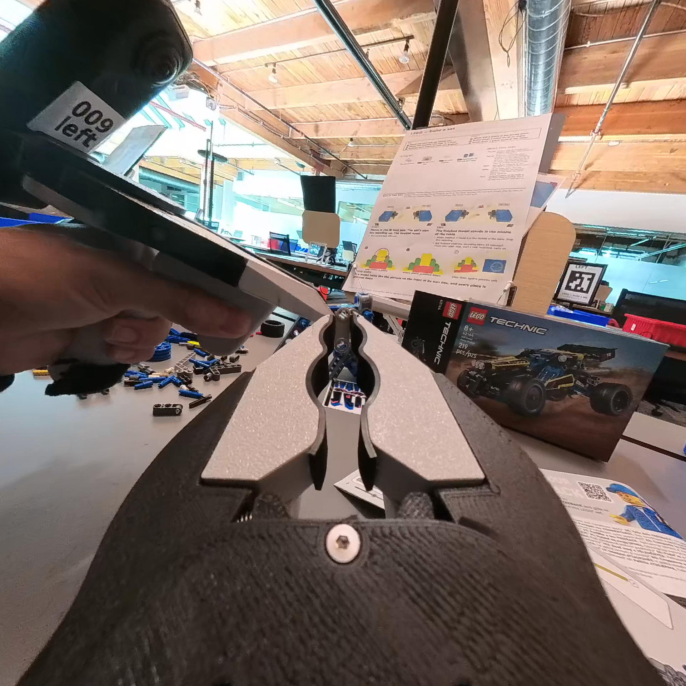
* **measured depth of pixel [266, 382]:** 0.090 m
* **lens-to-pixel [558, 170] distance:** 4.970 m
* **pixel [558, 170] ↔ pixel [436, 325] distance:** 6.541 m
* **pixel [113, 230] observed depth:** 0.117 m
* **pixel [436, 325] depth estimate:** 0.381 m
